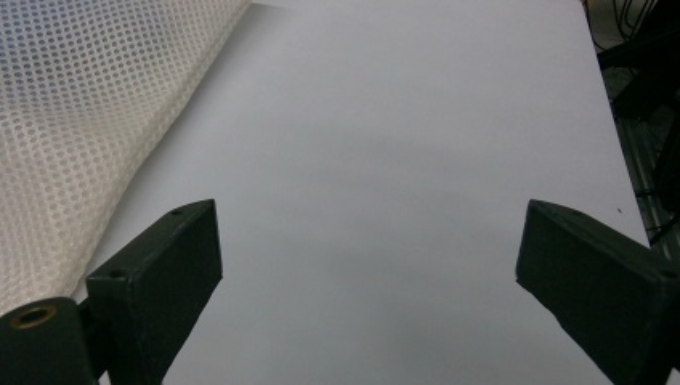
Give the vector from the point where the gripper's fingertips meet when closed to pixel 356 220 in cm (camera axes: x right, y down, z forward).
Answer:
(-0.1, 0.7, 4.9)

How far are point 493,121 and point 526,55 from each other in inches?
2.99

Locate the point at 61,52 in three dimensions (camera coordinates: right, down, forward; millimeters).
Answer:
(-138, -70, 172)

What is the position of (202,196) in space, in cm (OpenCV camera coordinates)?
(-6.5, 0.2, 16.6)

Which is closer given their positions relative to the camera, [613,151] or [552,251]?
[552,251]

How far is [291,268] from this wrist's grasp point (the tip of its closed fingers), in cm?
5.2

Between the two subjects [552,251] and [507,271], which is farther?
[507,271]

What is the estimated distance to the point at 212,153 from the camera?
18.0 centimetres

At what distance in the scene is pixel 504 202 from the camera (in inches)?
6.72

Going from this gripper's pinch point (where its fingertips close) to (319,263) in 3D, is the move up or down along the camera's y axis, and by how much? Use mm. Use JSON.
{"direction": "down", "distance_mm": 24}

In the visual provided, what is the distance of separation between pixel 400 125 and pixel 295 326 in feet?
0.394

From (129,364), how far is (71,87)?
6.40 inches

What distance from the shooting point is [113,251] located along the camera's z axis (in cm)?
14.6

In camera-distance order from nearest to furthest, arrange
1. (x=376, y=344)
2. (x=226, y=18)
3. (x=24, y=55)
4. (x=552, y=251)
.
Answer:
(x=552, y=251) < (x=376, y=344) < (x=24, y=55) < (x=226, y=18)

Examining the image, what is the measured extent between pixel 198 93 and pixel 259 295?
127 mm

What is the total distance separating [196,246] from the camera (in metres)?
0.082

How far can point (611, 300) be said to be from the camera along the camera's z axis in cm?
6.8

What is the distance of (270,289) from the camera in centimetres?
14.2

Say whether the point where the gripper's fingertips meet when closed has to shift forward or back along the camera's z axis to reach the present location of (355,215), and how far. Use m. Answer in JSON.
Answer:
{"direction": "forward", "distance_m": 0.050}

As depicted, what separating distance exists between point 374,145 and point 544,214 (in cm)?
11.2

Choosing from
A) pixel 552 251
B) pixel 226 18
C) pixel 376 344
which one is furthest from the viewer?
pixel 226 18

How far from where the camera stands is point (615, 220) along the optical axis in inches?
6.69

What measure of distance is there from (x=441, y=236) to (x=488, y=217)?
27 mm

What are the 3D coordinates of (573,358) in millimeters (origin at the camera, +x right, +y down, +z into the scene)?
(89, 64, 132)

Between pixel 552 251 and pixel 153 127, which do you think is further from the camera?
pixel 153 127

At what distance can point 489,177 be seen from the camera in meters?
0.179

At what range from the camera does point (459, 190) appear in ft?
0.569
